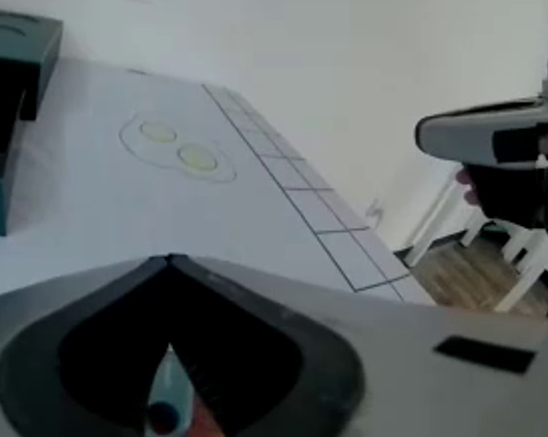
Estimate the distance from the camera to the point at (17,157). About 19.3 cm.
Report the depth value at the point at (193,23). The camera is 44.5 cm from the point at (193,23).
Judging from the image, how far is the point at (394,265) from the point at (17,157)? Roughly 37.5 cm in a straight line.
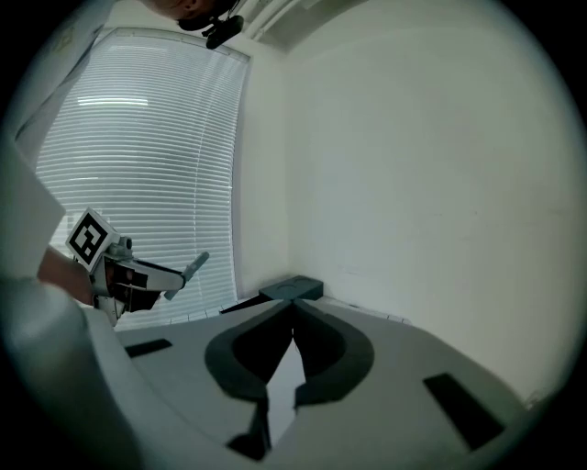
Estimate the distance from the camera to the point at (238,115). About 58.4 cm.
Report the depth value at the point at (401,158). The camera is 33.9 cm from the point at (401,158).
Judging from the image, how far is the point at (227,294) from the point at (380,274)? Roughly 62.5 cm in a straight line.
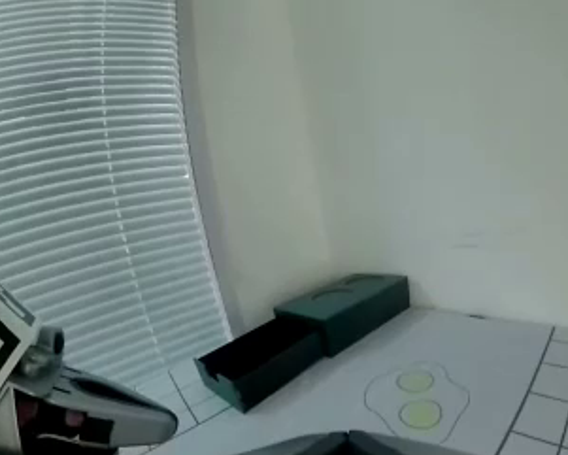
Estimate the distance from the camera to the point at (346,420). About 25.7 cm.
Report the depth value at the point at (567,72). The camera is 26.4 cm from the point at (567,72).
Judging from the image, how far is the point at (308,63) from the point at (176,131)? Roughly 36.5 cm in a straight line.
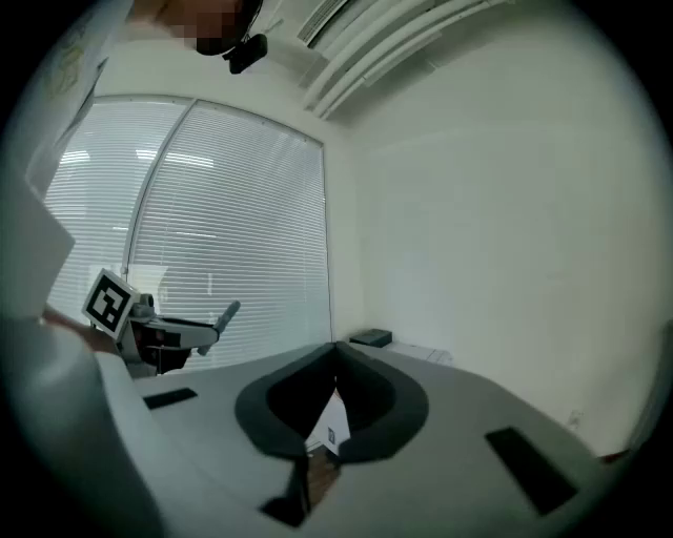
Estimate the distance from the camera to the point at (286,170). About 95.8 cm.
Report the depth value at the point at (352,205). The camera is 125.4 cm from the point at (352,205).
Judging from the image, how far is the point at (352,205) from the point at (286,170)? Roughly 57.7 cm in a straight line.
